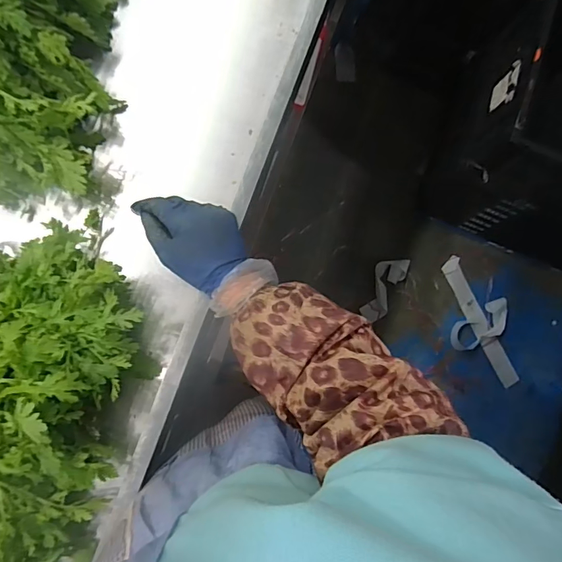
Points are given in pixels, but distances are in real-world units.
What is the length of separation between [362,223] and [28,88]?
3.531ft

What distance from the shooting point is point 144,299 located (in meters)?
0.48

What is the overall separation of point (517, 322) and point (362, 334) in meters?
1.29

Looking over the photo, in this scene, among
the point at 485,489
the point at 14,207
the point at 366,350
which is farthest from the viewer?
the point at 14,207

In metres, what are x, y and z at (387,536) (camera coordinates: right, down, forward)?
(0.043, 0.104, 0.162)

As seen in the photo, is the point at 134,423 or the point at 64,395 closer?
the point at 64,395

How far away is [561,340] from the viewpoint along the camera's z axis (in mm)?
1332

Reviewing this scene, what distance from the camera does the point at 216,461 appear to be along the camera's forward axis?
42.2 cm

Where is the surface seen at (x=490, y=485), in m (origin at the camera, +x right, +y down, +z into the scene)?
(0.104, 0.101, 0.197)

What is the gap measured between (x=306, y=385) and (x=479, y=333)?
1200 millimetres

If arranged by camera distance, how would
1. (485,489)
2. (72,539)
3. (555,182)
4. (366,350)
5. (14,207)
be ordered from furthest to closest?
1. (555,182)
2. (14,207)
3. (72,539)
4. (366,350)
5. (485,489)

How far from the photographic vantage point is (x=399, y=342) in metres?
1.36

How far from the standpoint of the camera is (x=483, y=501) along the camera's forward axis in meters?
0.18

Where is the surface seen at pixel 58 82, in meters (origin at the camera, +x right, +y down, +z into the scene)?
(-0.200, -0.176, 0.423)

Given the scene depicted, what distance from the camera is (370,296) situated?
1.33m

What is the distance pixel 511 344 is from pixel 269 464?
1343 millimetres

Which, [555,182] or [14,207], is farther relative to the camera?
[555,182]

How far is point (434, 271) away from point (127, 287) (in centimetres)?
113.7

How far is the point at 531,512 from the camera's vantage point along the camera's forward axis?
17.8 centimetres

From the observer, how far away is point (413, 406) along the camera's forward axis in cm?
31.5

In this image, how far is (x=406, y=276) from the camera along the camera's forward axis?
136.4 centimetres

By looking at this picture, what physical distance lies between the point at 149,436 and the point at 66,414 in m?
0.09
